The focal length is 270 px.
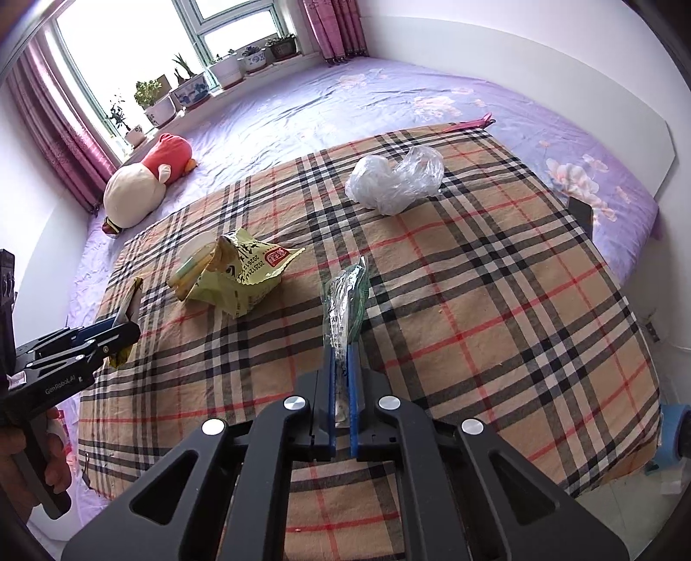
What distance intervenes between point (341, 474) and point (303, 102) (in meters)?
1.373

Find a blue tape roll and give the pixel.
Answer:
(674,432)

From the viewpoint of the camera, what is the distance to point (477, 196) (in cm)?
19.9

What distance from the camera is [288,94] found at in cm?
116.4

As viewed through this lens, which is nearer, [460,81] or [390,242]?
[390,242]

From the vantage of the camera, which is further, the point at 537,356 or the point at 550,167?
the point at 550,167

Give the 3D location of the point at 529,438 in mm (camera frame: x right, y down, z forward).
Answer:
(100, 84, 100)

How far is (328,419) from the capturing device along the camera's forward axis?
0.250ft

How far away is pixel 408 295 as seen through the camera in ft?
0.544

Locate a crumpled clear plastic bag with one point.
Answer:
[395,179]

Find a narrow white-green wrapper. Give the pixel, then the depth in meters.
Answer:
(343, 298), 0.134 meters

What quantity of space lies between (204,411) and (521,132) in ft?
3.255

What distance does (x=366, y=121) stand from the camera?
0.815m

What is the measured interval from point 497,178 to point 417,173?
3.83 inches

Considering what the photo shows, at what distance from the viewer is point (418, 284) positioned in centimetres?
16.8

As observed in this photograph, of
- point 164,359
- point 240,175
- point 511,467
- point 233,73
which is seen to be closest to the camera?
point 511,467

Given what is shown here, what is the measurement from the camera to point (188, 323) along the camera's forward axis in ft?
0.655

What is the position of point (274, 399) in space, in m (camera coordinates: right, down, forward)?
(-0.044, 0.071, 0.149)

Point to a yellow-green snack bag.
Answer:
(233, 276)

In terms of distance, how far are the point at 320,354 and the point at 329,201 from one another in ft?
0.467

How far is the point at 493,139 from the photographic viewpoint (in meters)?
0.245
